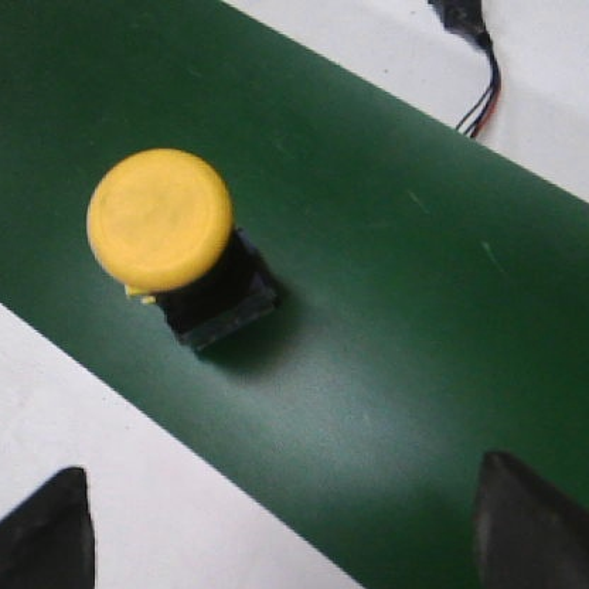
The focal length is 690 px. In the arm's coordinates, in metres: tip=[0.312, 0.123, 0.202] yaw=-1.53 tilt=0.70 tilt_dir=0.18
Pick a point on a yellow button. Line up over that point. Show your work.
Yellow button: pixel (162, 208)
Where the gripper would land: (333, 536)
Offset right in the image ≈ -0.032 m
Offset up in the image ≈ 0.074 m
Image right, in the arm's axes = (cos(yaw), sin(yaw)) = (cos(-1.53), sin(-1.53)) = (0.041, -0.999)
Image up, in the arm's axes = (-sin(yaw), cos(yaw)) = (0.999, 0.041)
Move = offset right * image right + offset up * image up = -0.032 * (0.041, -0.999) + 0.074 * (0.999, 0.041) = (0.073, 0.035) m
Goal = tip + move = (0.312, 0.123) + (0.073, 0.035) = (0.385, 0.158) m
Length of the move = sqrt(0.073^2 + 0.035^2) = 0.081 m
Lined up to begin with (within 0.02 m)? 0.081 >= 0.02, so no
